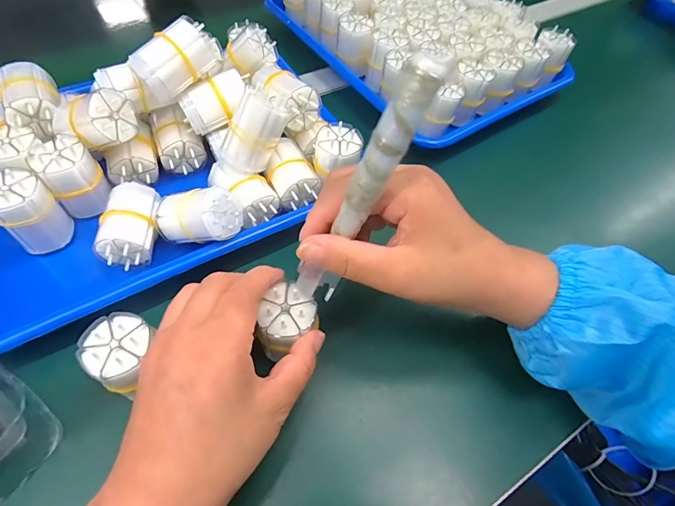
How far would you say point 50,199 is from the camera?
29.4cm

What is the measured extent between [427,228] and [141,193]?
232mm

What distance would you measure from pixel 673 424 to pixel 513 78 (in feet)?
1.092

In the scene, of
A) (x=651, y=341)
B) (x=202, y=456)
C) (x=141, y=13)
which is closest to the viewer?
(x=202, y=456)

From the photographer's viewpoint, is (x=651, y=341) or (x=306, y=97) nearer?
(x=651, y=341)

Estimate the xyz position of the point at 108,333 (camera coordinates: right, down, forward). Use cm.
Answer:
(-13.3, 4.6, 23.0)

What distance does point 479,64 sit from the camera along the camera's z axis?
0.399m

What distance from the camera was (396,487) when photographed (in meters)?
0.312

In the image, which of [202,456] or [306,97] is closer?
[202,456]

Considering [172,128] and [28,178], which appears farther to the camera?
[172,128]

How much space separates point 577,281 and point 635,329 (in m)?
0.038

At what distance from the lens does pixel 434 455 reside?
1.036 ft

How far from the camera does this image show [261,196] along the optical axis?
1.061ft

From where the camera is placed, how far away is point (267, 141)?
1.023 ft

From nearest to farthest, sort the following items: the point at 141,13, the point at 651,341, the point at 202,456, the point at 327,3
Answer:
1. the point at 202,456
2. the point at 651,341
3. the point at 327,3
4. the point at 141,13

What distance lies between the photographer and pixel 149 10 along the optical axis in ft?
5.101

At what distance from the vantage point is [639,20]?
2.029 ft

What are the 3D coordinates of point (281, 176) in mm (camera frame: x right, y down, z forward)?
(-47, -65, 336)

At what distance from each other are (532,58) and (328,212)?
1.081ft

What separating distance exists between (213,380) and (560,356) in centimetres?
19.7

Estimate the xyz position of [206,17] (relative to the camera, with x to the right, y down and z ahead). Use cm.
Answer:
(-51.4, -92.4, 155.4)

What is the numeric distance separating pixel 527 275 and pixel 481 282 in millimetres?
36

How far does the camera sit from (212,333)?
0.642ft
